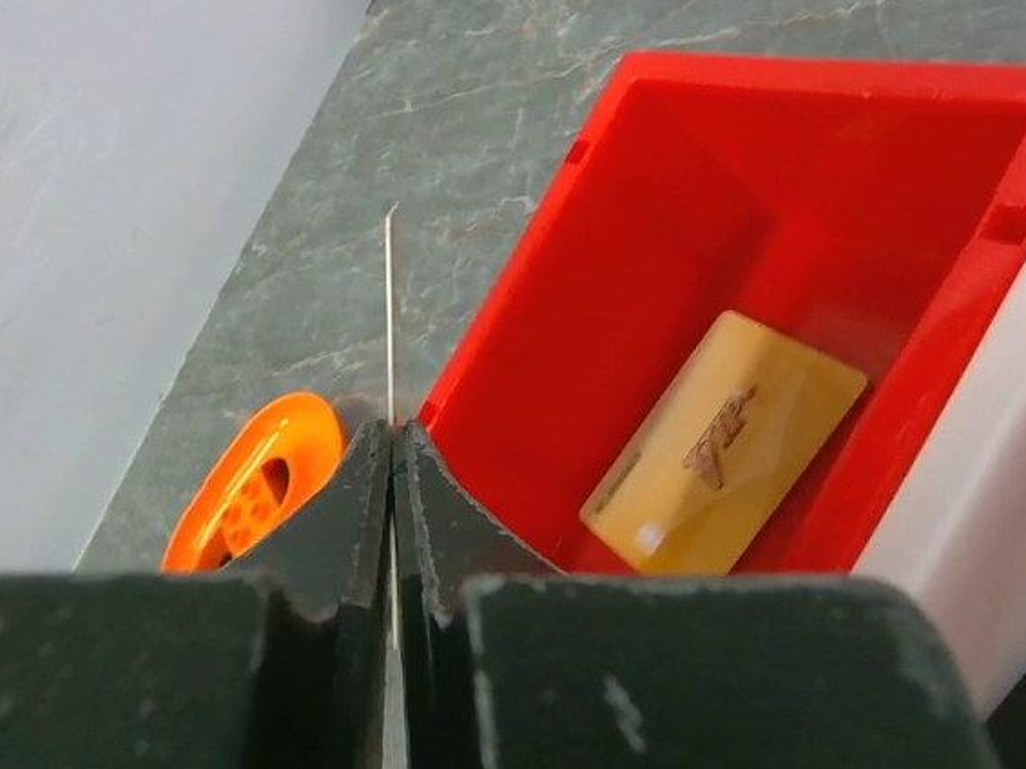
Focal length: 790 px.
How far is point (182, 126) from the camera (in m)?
0.582
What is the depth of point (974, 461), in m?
0.132
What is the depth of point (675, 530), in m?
0.240
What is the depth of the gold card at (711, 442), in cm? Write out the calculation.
Real size ~ 5.0 cm
Endpoints: (657, 403), (784, 496)
Apparent size = sqrt((784 - 657)**2 + (496 - 403)**2) = 157 px
Distance from the camera = focal length * real size / apparent size = 790 * 5.0 / 157 = 25.2 cm
